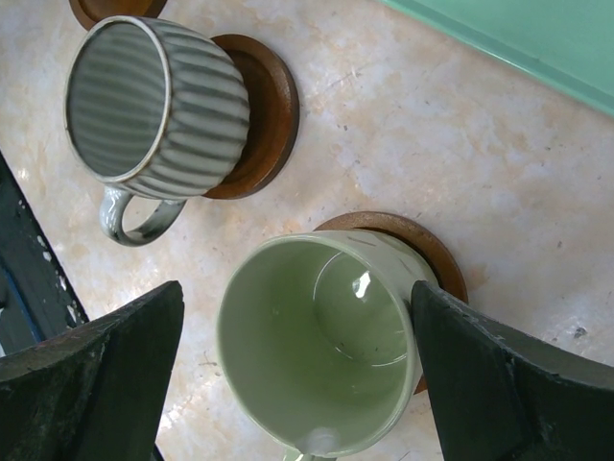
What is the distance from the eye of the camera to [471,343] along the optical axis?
0.318 ft

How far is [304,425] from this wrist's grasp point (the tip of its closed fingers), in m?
0.06

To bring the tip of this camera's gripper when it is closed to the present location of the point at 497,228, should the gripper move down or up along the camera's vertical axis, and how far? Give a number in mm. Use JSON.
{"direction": "up", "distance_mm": 23}

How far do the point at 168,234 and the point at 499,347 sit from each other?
0.28 metres

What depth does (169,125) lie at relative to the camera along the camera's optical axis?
0.667ft

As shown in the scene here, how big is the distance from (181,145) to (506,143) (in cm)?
16.7

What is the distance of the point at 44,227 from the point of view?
387 mm

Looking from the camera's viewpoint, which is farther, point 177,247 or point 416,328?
point 177,247

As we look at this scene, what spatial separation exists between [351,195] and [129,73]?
154 mm

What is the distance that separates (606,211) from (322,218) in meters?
0.15

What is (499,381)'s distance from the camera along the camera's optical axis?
0.08 meters

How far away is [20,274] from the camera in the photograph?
400mm

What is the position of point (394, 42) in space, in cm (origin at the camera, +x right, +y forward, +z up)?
(5.0, 23.8, 10.8)

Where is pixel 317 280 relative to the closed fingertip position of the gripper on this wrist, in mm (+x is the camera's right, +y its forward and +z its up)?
(9, 99, -9)

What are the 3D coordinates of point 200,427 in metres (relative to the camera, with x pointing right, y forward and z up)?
(-0.081, 0.312, -0.149)

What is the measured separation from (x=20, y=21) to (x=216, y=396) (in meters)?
0.39

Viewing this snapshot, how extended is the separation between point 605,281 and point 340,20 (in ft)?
0.67

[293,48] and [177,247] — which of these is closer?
[293,48]

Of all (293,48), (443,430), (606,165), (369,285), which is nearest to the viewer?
(443,430)

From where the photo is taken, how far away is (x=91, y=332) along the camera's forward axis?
0.10m

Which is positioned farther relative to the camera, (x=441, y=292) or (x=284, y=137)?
(x=284, y=137)

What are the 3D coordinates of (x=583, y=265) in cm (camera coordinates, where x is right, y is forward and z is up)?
(13.6, 20.1, -1.7)

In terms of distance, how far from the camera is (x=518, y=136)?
212mm

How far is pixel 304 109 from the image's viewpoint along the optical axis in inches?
10.40

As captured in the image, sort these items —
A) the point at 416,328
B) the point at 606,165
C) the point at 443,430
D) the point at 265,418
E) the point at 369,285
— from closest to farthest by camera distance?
the point at 443,430
the point at 416,328
the point at 265,418
the point at 606,165
the point at 369,285

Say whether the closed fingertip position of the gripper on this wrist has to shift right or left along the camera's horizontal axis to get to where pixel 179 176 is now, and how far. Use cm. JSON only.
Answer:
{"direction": "left", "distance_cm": 6.6}

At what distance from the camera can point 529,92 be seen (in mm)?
209
